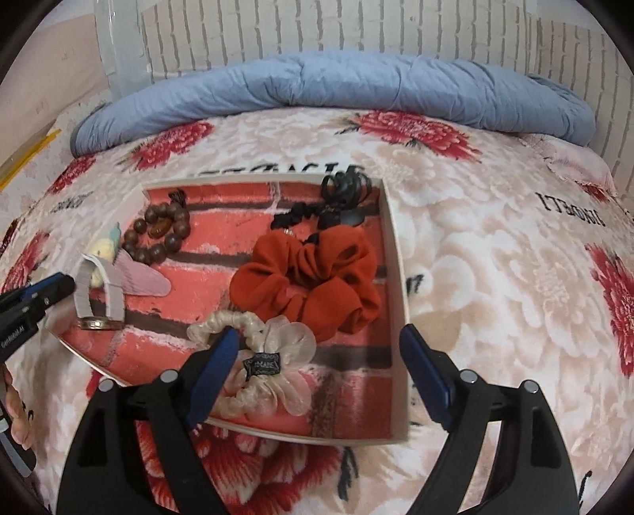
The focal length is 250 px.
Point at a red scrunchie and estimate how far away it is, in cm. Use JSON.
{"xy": [309, 277], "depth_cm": 17.5}
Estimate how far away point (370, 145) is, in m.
0.352
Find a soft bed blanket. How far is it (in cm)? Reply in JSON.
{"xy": [495, 277], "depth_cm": 18.5}
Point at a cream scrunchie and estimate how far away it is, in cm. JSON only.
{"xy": [254, 356], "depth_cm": 13.9}
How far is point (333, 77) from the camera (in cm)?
47.7
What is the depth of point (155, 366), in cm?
14.7
